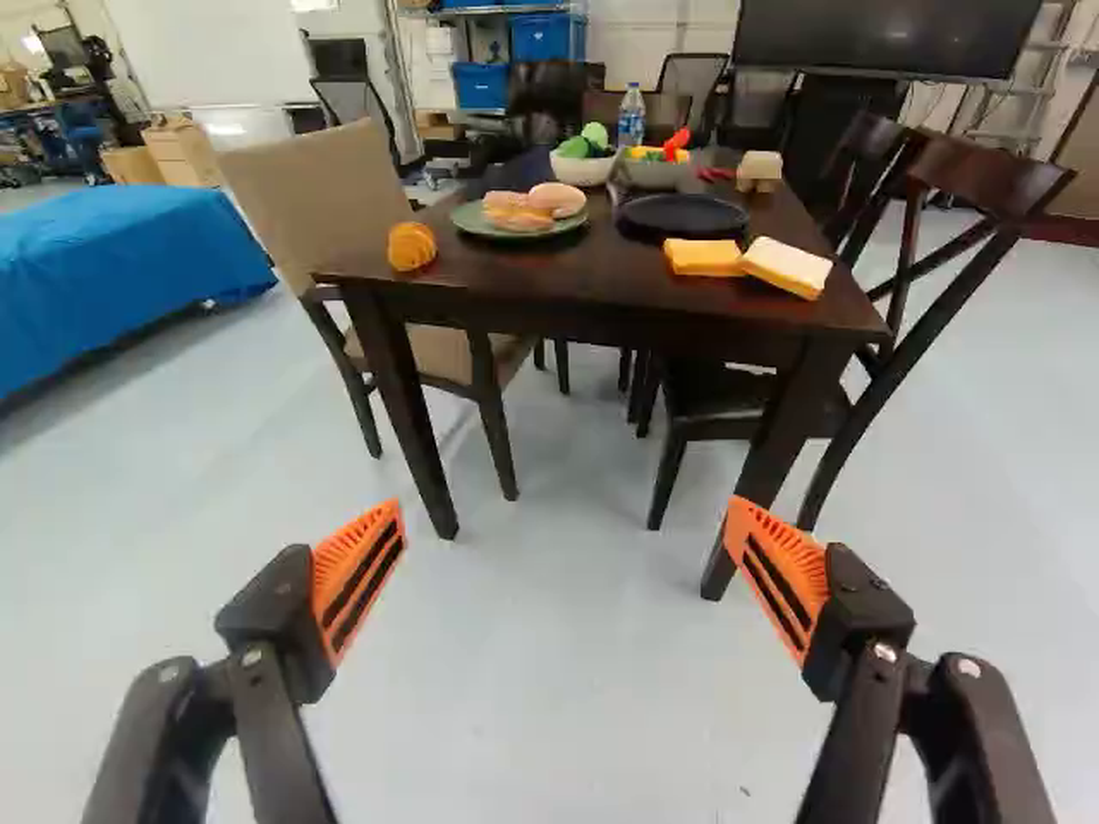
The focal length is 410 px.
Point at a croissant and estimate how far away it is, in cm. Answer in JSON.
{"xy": [411, 248], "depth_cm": 57.4}
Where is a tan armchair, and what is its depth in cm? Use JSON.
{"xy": [313, 198], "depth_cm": 87.1}
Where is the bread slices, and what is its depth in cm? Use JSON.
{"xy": [785, 266], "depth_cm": 54.0}
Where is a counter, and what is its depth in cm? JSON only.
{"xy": [567, 284], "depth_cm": 56.9}
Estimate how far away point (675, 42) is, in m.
3.312
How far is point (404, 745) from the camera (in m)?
0.748
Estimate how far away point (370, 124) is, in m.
0.986
